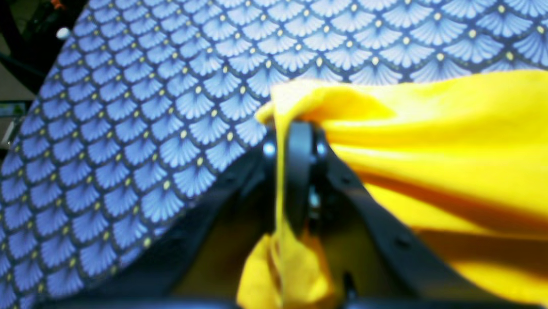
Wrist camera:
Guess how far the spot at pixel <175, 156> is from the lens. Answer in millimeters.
Maybe 207 mm.

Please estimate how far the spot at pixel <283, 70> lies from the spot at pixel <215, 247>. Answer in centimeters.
They're about 16.3 cm apart.

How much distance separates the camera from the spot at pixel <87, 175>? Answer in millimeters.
Looks like 227 mm.

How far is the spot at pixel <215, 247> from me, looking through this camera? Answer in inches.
Close to 2.7 in.

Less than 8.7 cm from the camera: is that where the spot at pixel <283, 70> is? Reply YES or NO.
NO.

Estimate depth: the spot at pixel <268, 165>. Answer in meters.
Looks like 0.096 m.

